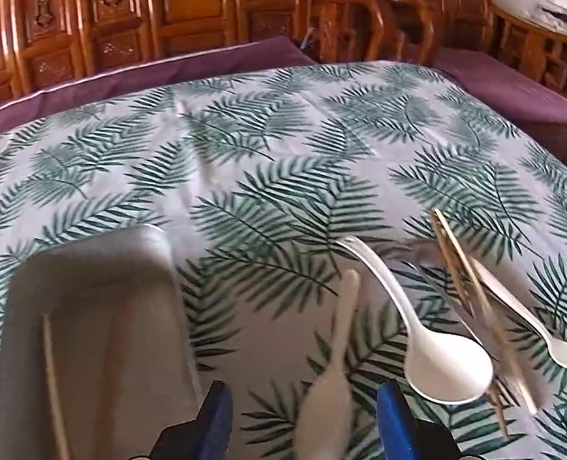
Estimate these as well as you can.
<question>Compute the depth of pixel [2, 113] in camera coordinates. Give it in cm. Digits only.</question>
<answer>93.4</answer>
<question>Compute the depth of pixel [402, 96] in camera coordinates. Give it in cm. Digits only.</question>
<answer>60.7</answer>
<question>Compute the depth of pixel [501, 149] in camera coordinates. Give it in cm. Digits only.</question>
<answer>49.5</answer>
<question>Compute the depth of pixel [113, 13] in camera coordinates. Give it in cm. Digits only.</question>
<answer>103.9</answer>
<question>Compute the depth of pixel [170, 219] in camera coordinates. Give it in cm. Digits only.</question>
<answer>36.0</answer>
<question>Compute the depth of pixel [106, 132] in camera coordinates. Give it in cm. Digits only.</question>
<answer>50.7</answer>
